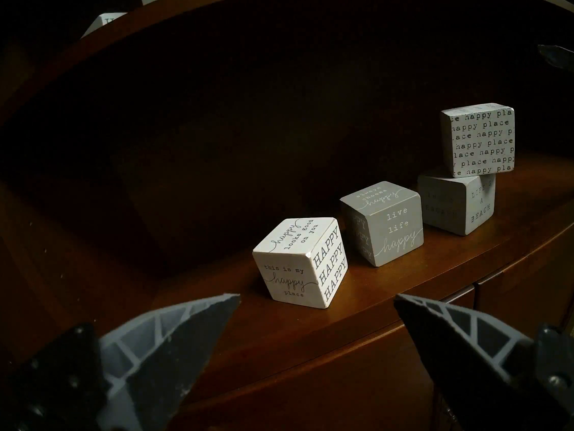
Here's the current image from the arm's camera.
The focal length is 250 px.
open gripper how much for the cube at (301, 259)? Use cm. Digits only. 11.2
